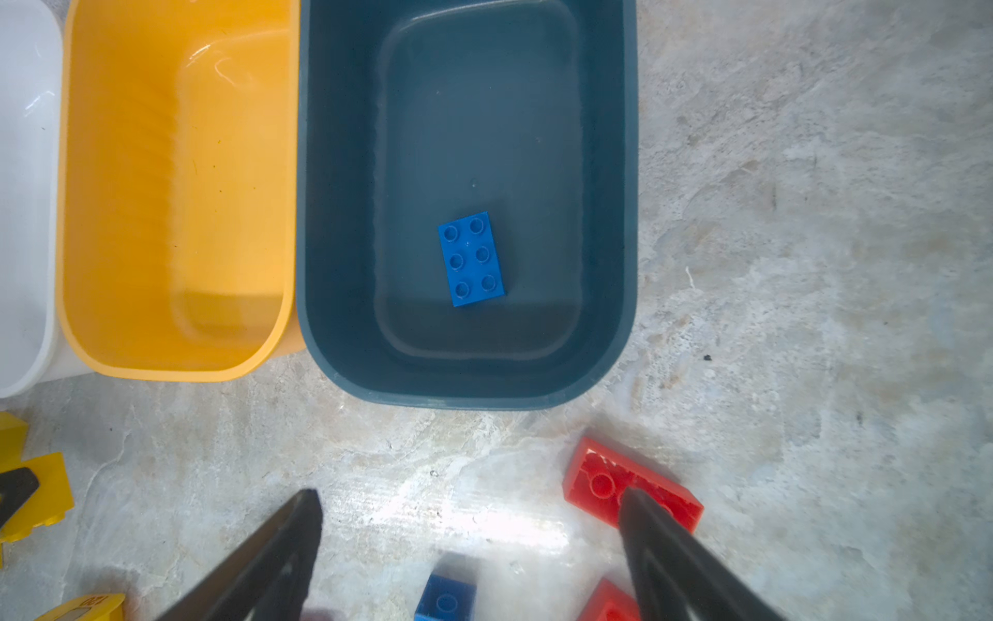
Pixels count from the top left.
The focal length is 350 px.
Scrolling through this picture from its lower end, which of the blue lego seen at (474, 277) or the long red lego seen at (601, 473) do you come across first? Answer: The long red lego.
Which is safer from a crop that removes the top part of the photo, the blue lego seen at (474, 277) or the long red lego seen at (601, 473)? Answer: The long red lego.
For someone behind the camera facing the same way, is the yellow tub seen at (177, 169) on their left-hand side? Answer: Yes.
